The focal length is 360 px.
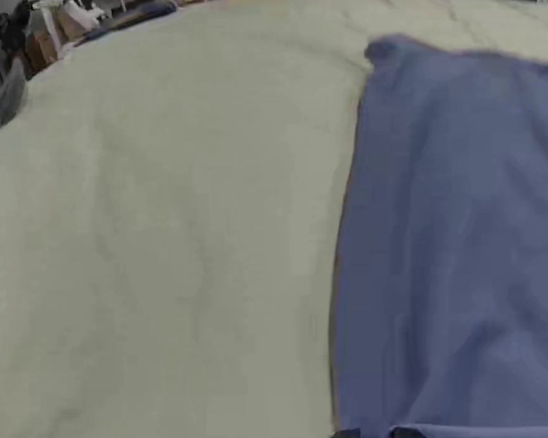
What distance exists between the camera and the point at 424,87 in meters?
0.29

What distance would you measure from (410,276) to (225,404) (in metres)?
0.10

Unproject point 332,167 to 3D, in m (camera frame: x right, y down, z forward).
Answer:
(0.037, -0.034, 0.233)

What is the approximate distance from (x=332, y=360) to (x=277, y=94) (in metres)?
0.25

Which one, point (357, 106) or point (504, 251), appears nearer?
point (504, 251)

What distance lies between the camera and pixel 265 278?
0.18 m

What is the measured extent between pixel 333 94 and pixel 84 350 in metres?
0.27

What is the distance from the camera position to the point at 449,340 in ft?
0.45

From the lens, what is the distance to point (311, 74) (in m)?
0.35

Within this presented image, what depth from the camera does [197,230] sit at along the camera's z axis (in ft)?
0.71

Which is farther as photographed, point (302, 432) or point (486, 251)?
point (486, 251)

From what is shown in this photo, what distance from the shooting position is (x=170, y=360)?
161mm

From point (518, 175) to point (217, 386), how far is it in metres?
0.21

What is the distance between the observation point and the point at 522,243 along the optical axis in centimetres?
15.9

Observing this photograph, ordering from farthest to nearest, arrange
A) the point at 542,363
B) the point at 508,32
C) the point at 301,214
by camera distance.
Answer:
1. the point at 508,32
2. the point at 301,214
3. the point at 542,363

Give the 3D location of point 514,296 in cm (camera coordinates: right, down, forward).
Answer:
(11.3, 3.5, 14.1)

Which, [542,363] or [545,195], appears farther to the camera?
[545,195]

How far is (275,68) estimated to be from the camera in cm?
37.1

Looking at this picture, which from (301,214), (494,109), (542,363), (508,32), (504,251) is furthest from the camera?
(508,32)

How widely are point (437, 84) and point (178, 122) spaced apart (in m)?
0.23

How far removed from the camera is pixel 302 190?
8.77 inches

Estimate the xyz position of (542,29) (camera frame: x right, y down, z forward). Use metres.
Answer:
(0.437, -0.365, 0.460)

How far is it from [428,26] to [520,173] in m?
0.38
